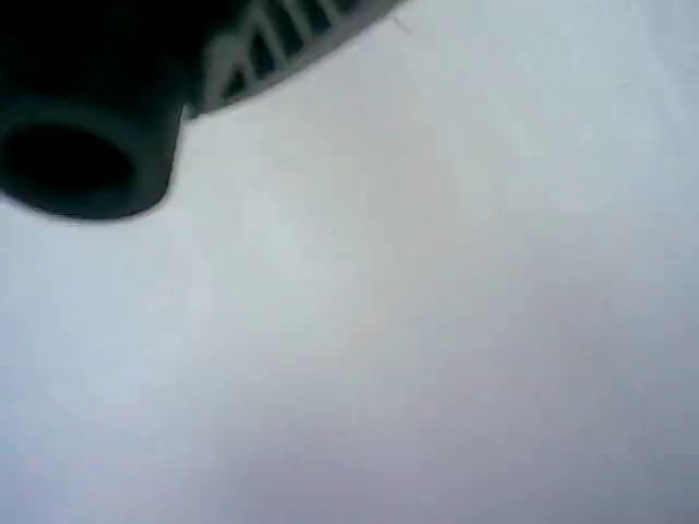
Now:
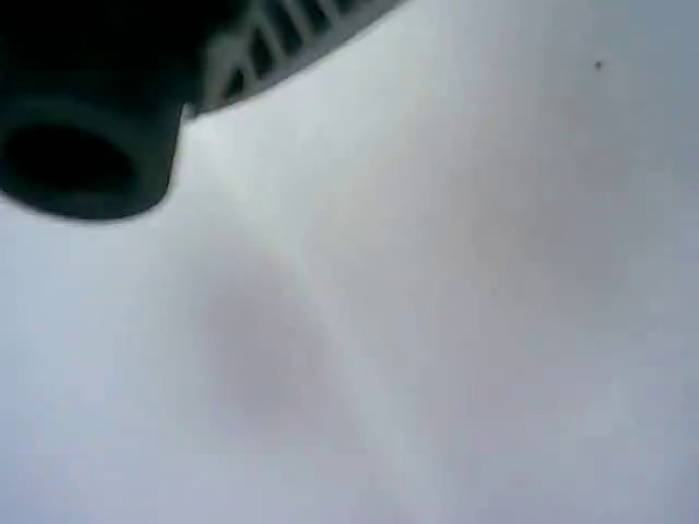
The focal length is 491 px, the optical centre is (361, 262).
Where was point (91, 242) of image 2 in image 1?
[297, 210]
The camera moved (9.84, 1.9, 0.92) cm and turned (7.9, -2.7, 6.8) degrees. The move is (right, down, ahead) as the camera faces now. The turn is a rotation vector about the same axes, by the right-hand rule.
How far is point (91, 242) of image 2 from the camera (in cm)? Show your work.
Same point in image 1: (297, 210)
Lens distortion: small
With the camera's turn undone = (297, 210) rotated by (-7.9, 2.7, -6.8) degrees = (319, 284)
Parallax in x = 319 - 91 = 228 px
Pixels from centre = 319 - 361 = -42 px
Depth = (focal length * move right - pixels from centre * move ahead) / parallax = (491 * 9.84 - (-42) * 0.92) / 228 = (4831.44 - (-38.64)) / 228 = 4870.08 / 228 = 21.4 cm
